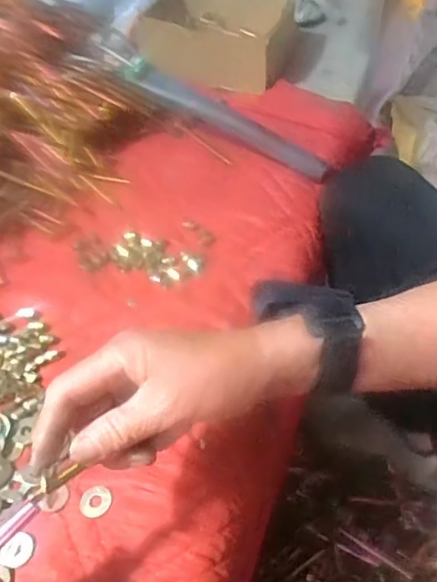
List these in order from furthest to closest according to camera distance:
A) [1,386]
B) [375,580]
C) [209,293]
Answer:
[375,580]
[209,293]
[1,386]

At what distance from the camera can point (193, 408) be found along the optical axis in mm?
287

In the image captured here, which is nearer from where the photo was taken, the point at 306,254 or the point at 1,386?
the point at 1,386

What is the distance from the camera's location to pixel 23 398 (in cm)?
43.3

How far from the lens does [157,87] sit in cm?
59.0

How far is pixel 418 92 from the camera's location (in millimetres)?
1420

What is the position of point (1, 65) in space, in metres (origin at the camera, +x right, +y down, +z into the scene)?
(-0.238, -0.249, 0.638)

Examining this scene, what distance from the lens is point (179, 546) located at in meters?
0.351

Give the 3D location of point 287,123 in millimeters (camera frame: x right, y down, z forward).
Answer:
(85, -202, 664)

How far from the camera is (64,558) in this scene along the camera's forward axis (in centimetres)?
35.2

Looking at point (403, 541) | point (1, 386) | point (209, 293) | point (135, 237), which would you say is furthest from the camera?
point (403, 541)

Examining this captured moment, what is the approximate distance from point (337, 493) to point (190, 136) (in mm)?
532

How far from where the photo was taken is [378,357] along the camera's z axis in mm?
322

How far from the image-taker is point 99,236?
55.7cm

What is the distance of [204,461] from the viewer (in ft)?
1.260

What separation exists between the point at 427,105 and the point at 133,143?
102.1 centimetres

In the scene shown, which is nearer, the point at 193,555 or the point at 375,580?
the point at 193,555

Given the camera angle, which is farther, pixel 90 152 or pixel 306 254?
pixel 90 152

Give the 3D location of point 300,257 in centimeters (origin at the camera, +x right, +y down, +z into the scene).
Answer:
(8.2, -3.2, 53.1)

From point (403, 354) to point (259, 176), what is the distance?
1.069 feet

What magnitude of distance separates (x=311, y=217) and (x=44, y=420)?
355mm

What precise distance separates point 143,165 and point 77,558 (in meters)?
0.425
